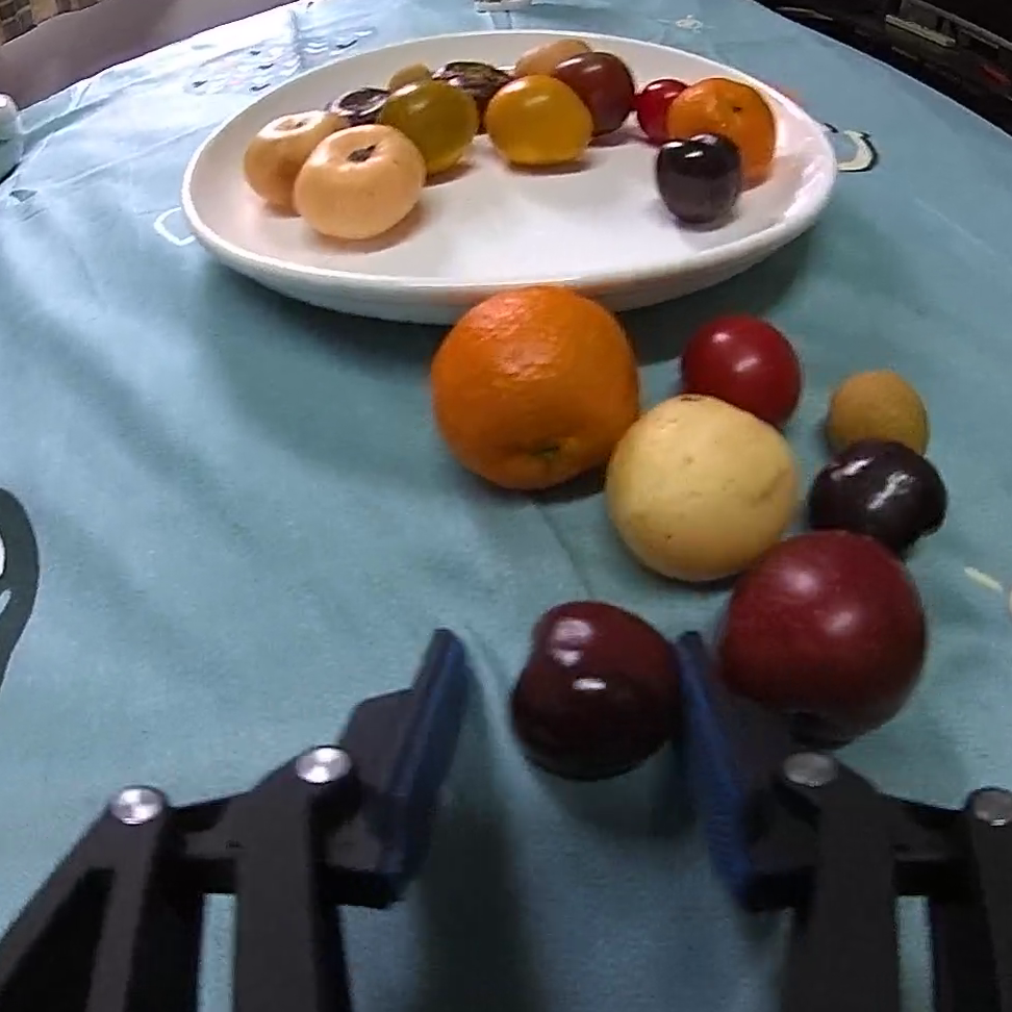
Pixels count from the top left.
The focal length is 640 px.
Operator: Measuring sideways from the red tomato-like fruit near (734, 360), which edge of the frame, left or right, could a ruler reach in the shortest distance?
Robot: right
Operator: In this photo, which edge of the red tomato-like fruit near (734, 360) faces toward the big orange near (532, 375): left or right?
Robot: left
